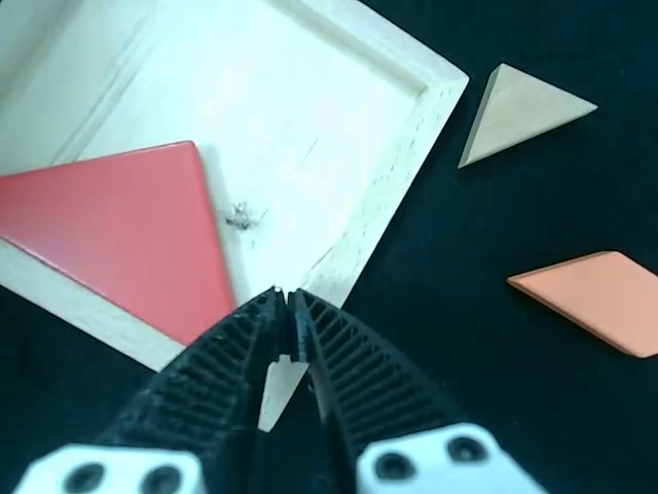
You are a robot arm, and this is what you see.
<question>How far are the spot at pixel 255,279 and the plain wooden triangle at 518,113 from each other? Round it.</question>
<answer>~0.10 m</answer>
<question>How much further away from here is the red triangle at 113,227 than the spot at pixel 440,454? Round it.</question>
<answer>~0.06 m</answer>
<question>What's the distance between the spot at pixel 374,390 and the red triangle at 113,227? Round it.</question>
<answer>~0.09 m</answer>
<question>depth of the spot at pixel 178,106
Round it.</question>
<answer>~0.15 m</answer>
<question>how far away is the plain wooden triangle at 518,113 from the camera in this shot
Round it.</question>
<answer>~0.15 m</answer>
<question>Please report the distance between the lens and the spot at pixel 245,213. Round it.</question>
<answer>~0.15 m</answer>
<question>what is distance between the spot at pixel 432,313 and the spot at pixel 178,106
Round it.</question>
<answer>~0.10 m</answer>
<question>What's the distance from my viewpoint to the spot at pixel 255,279? Round it.</question>
<answer>~0.15 m</answer>
